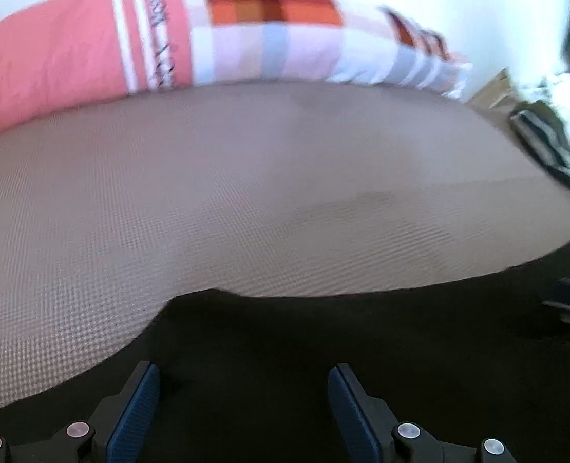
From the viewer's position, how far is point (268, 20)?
0.31 metres

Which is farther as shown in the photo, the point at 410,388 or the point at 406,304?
the point at 406,304

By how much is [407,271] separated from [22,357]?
0.728ft

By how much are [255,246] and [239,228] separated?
0.057ft

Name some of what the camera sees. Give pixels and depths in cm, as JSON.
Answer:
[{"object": "beige textured bed cover", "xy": [165, 183], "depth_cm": 20.9}, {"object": "long pillow", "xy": [149, 44], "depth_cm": 27.2}]

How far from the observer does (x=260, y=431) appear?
10.0 cm

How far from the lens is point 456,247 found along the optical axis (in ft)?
0.70

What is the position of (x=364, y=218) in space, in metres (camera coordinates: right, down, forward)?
(0.055, -0.010, 0.213)

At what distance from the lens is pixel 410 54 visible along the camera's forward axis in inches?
16.40

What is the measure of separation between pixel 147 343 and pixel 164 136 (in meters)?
0.20

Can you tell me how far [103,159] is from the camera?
22.5cm

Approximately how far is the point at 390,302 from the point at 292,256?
59mm

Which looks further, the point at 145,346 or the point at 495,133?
the point at 495,133

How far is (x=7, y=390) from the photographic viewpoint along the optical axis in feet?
0.30

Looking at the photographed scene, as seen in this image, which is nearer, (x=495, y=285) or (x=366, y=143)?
(x=495, y=285)

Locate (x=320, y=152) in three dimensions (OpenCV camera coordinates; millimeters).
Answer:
(32, -69, 268)

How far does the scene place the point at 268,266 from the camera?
0.557 feet

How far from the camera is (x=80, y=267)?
14.9cm
